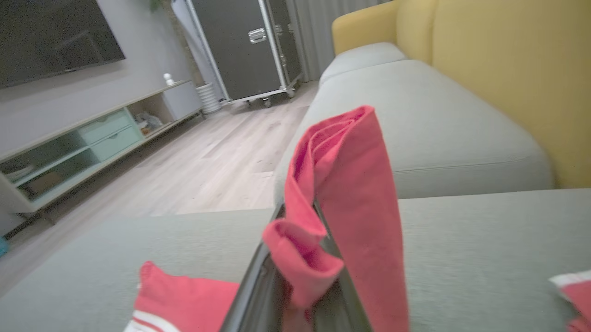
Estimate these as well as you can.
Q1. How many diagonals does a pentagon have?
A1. A pentagon has five diagonals.

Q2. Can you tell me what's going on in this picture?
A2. A gripper holds up a piece of red fabric over a grey seat in a living room with a yellow and grey sofa.

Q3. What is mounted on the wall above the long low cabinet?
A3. A dark flat screen is on the wall above the cabinet.

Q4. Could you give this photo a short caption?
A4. Gripper lifting red cloth by a sofa

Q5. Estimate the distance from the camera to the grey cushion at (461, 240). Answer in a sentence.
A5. In camera coordinates, the grey cushion at (461, 240) has a depth of 238 mm.

